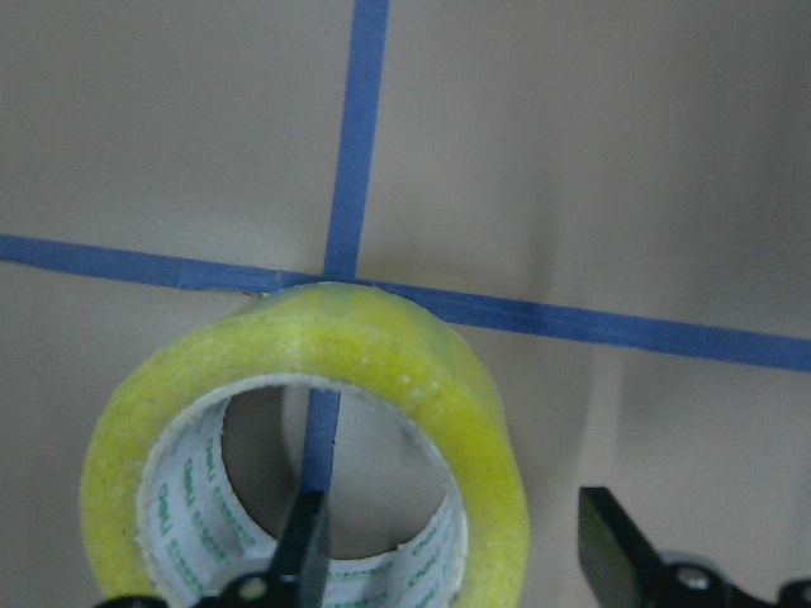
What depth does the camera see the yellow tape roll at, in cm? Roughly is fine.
Maybe 13 cm.
